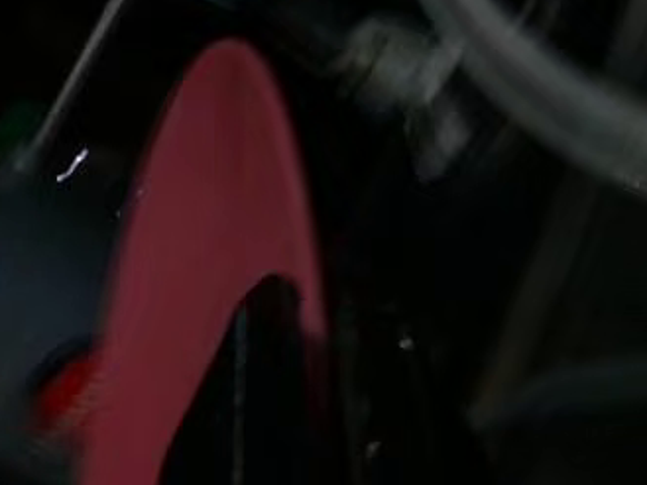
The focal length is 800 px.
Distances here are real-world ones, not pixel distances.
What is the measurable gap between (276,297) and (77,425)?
0.245 metres

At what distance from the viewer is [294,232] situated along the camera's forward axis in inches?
4.00

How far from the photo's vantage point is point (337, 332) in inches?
3.49

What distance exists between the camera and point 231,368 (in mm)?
85

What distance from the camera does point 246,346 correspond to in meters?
0.088

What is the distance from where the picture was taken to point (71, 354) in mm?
314

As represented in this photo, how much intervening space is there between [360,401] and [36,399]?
26.3 centimetres

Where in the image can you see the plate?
[195,383]

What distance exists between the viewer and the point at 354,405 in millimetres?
78

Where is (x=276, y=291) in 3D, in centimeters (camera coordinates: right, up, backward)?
(-0.6, -0.6, -9.8)

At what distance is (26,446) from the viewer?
0.312 metres

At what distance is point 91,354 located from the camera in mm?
316

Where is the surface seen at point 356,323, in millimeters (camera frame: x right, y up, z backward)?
(4, -9, -89)
